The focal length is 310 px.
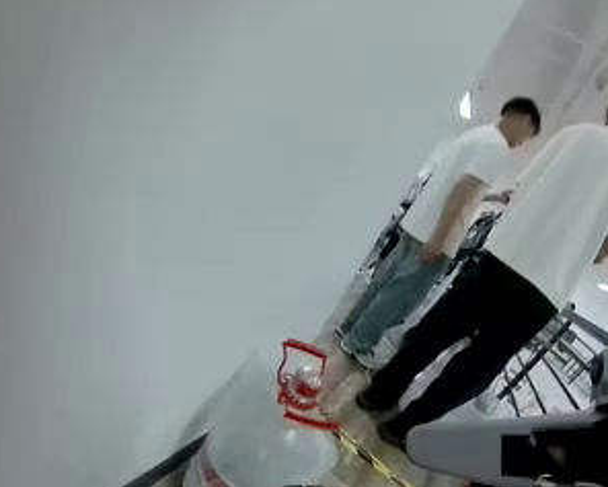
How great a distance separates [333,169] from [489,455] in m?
0.487

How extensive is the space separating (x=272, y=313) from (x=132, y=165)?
0.469 m

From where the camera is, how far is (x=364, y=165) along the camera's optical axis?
2.056 feet

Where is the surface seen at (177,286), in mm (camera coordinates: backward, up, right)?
(-379, -50, -161)

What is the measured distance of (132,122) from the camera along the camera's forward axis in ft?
0.778

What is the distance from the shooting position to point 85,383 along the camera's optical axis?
30.5cm

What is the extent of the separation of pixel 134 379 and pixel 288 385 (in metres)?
0.277

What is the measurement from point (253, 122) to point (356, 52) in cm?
18.5

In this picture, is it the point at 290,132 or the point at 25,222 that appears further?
the point at 290,132

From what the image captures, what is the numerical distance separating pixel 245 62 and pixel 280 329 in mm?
598

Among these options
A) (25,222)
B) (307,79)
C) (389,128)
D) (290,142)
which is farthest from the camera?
(389,128)

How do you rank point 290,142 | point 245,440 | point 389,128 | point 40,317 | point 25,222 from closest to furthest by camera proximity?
1. point 25,222
2. point 40,317
3. point 290,142
4. point 245,440
5. point 389,128

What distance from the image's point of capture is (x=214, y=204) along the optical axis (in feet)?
1.192

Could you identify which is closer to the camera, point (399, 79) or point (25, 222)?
point (25, 222)

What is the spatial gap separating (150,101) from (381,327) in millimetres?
1827

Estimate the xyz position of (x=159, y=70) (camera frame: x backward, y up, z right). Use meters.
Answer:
(-0.232, 0.141, -0.110)

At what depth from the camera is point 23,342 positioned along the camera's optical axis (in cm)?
22.0

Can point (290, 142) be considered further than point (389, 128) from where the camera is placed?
No

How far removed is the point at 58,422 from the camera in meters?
0.284

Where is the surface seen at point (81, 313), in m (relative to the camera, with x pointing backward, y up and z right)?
(-0.269, -0.058, -0.226)

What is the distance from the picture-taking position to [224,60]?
0.274 metres

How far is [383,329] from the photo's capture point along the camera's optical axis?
1842mm

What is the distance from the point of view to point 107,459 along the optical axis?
401 millimetres
